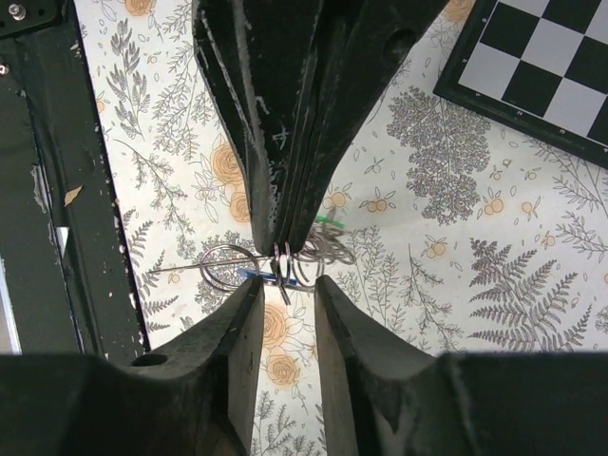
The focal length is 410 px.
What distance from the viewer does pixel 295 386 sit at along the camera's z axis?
1.179 feet

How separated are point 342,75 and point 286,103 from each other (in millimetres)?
15

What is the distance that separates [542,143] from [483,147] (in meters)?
0.05

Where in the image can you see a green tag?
(326, 220)

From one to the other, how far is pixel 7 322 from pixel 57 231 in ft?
0.33

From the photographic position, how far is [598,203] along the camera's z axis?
0.34 metres

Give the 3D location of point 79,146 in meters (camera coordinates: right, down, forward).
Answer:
(-0.209, -0.075, 0.373)

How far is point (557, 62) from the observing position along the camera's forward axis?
0.33 m

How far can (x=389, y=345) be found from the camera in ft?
0.28

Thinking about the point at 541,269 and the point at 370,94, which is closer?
the point at 370,94

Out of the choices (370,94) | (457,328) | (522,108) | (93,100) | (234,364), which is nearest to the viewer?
(234,364)

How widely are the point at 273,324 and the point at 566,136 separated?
283 millimetres

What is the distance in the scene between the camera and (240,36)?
0.09 metres

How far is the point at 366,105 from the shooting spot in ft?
0.35

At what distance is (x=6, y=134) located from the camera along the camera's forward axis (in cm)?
37.6

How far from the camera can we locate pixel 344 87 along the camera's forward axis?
0.10 metres

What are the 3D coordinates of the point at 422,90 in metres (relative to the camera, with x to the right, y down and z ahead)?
(0.101, -0.117, 0.354)

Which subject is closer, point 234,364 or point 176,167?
point 234,364

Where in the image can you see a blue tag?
[291, 281]
